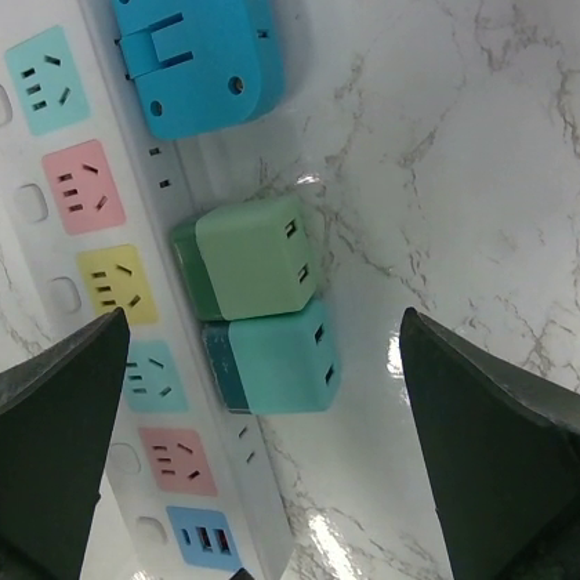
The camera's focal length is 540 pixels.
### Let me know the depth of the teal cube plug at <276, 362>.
roughly 20.4 cm

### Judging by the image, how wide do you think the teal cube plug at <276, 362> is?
roughly 4.8 cm

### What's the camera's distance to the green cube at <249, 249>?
roughly 19.4 cm

